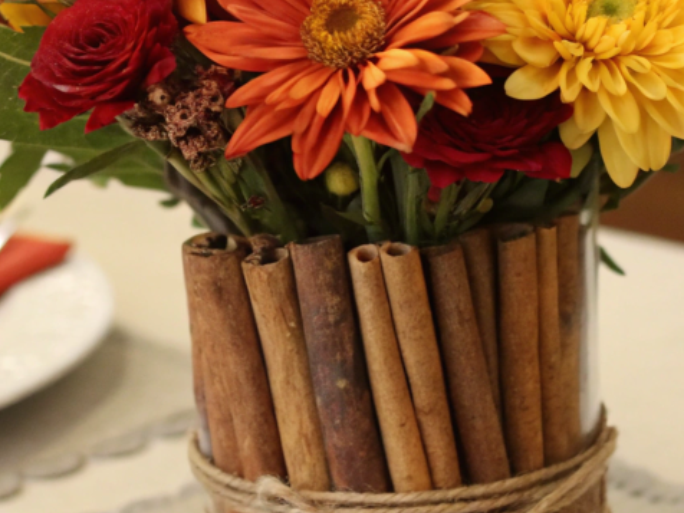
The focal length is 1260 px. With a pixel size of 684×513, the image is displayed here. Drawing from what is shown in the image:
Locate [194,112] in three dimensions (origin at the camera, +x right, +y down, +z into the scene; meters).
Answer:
(-0.04, -0.04, 0.36)

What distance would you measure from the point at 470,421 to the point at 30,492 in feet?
1.05

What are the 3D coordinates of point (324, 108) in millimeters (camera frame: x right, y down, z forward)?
(-5, -40, 342)

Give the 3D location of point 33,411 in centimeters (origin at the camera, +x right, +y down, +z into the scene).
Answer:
(-18, 9, 74)

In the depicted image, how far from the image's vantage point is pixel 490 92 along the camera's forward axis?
0.38 metres

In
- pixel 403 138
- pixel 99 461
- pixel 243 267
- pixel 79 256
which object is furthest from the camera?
pixel 79 256

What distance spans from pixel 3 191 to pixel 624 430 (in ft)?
1.21

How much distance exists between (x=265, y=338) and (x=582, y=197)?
0.12 m

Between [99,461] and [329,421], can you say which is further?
[99,461]

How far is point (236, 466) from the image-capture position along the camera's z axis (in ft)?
1.50

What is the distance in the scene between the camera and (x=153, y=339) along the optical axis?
0.83 m

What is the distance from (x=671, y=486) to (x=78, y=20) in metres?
0.41

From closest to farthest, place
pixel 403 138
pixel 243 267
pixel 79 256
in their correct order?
pixel 403 138 → pixel 243 267 → pixel 79 256

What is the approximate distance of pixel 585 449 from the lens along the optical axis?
47cm

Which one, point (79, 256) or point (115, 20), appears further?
point (79, 256)

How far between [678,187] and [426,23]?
111 inches

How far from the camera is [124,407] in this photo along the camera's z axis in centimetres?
75

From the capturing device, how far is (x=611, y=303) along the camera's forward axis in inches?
32.7

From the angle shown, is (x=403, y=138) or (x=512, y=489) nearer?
(x=403, y=138)

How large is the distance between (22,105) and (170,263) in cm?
53

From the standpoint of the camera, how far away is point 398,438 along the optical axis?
0.42 m

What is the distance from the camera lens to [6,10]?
0.43 meters

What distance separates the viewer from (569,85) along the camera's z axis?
0.36 metres
